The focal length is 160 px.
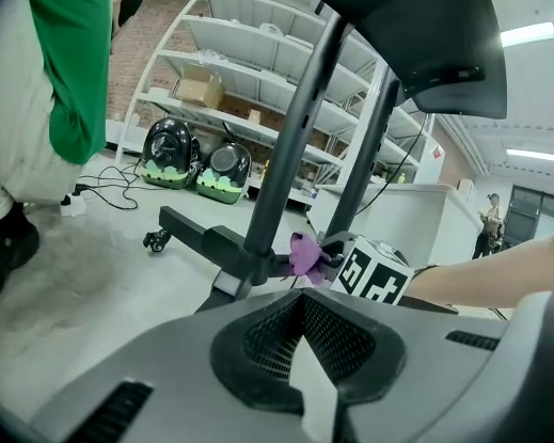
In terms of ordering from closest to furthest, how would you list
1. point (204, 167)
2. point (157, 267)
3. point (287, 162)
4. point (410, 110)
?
1. point (287, 162)
2. point (157, 267)
3. point (204, 167)
4. point (410, 110)

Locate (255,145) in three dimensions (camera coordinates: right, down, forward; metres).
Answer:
(-0.254, -0.850, 1.713)

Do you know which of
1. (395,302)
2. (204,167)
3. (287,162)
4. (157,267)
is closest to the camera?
(395,302)

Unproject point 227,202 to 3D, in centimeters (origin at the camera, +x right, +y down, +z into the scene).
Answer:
(-31.6, -12.1, 102.4)

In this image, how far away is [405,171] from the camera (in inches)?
64.35

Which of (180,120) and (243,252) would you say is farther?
(180,120)

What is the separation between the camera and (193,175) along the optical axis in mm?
999

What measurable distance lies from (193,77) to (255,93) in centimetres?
69.8

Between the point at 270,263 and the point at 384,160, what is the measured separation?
7.726ft

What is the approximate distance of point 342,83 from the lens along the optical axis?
1.204m

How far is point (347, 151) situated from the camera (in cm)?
130.9

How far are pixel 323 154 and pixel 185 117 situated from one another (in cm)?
155.2

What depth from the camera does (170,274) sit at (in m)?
0.335

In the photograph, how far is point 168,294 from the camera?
0.286 meters

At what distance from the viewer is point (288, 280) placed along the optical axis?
47.3 centimetres

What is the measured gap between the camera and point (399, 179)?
4.915 ft

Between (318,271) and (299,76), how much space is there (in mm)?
1996

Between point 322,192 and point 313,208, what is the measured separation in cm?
14.0

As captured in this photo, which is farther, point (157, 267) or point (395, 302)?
point (157, 267)

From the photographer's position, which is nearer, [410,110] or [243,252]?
[243,252]

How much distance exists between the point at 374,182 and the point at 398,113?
2.786 ft

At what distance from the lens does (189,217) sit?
0.662 metres

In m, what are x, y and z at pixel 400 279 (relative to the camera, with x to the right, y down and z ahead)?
(0.142, 0.070, 0.151)
